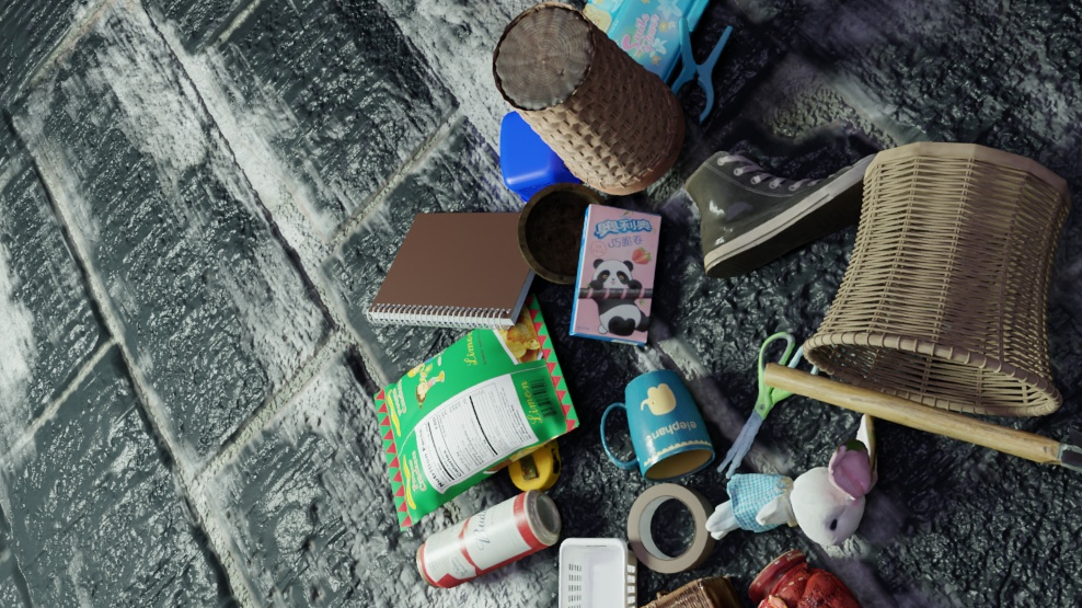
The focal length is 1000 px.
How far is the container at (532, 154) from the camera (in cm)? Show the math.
Edges: (510, 111), (577, 182)
Real size ≈ 12.3 cm
Size in pixels = sqrt((577 - 510)^2 + (182 - 111)^2) = 98 px
Distance from the camera = focal length * real size / size in pixels = 1000 * 12.3 / 98 = 125.5 cm
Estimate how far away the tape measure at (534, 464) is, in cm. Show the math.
Edges: (513, 483), (560, 457)
Real size ≈ 6.3 cm
Size in pixels = sqrt((560 - 513)^2 + (483 - 457)^2) = 54 px
Distance from the camera = focal length * real size / size in pixels = 1000 * 6.3 / 54 = 116.7 cm
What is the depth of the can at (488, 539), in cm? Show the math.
Edges: (418, 571), (558, 511)
Real size ≈ 17.6 cm
Size in pixels = sqrt((558 - 418)^2 + (571 - 511)^2) = 152 px
Distance from the camera = focal length * real size / size in pixels = 1000 * 17.6 / 152 = 115.8 cm
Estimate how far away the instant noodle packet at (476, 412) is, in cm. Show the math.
Edges: (535, 297), (402, 527)
Real size ≈ 31.5 cm
Size in pixels = sqrt((535 - 402)^2 + (527 - 297)^2) = 266 px
Distance from the camera = focal length * real size / size in pixels = 1000 * 31.5 / 266 = 118.4 cm
